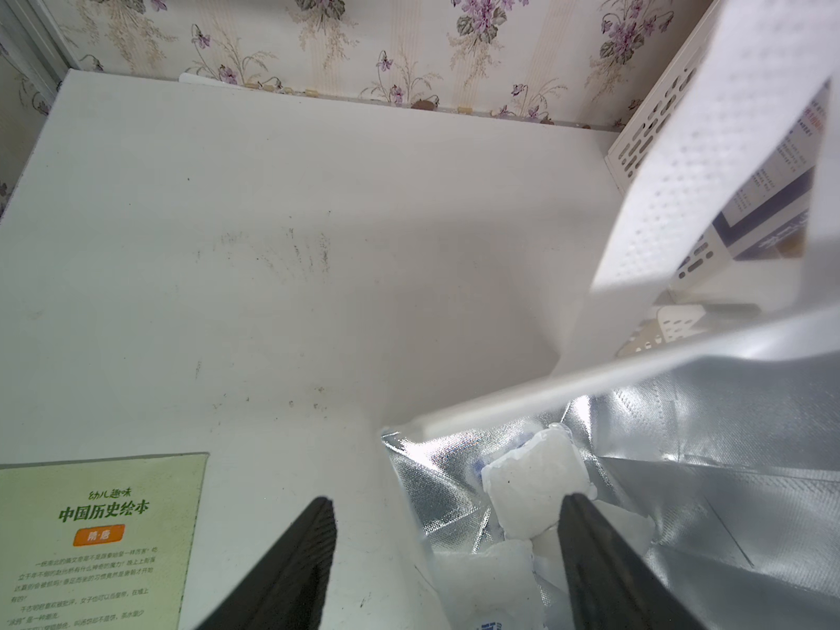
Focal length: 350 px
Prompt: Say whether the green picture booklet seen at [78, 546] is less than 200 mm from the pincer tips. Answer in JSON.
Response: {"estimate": false}

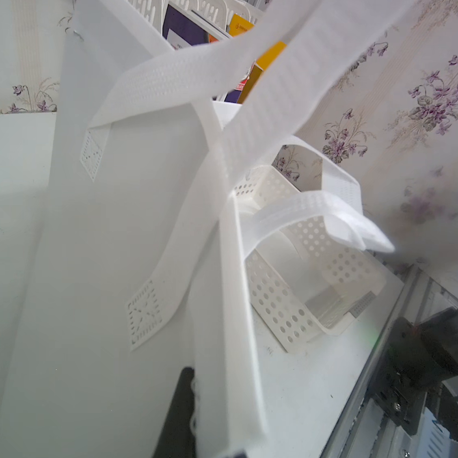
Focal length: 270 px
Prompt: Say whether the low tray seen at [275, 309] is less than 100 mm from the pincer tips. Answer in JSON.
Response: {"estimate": false}

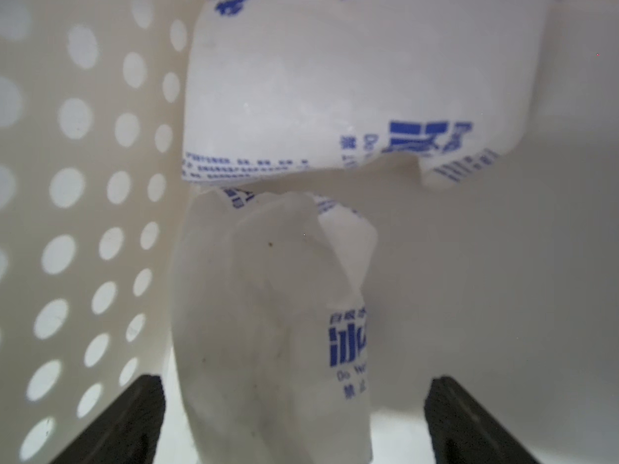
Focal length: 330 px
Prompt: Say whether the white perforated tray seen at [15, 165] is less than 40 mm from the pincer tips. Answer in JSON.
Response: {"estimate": false}

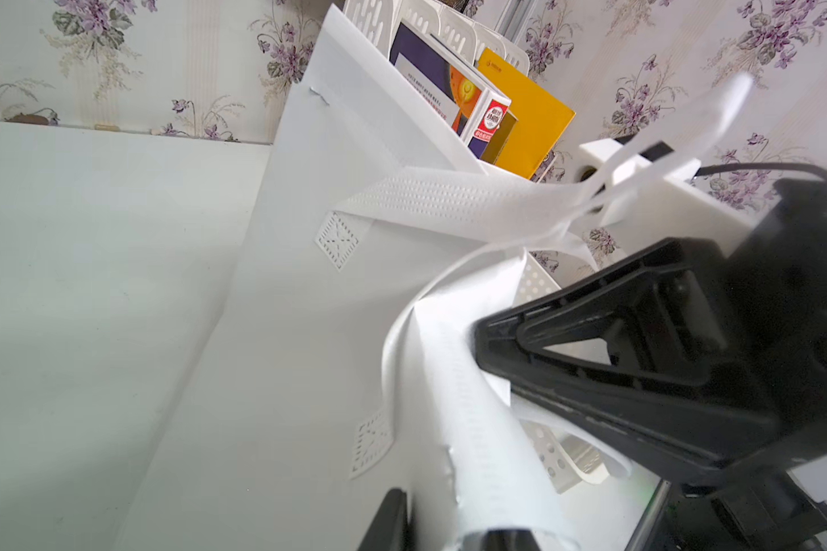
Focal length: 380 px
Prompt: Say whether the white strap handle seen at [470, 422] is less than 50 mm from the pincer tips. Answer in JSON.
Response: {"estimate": true}

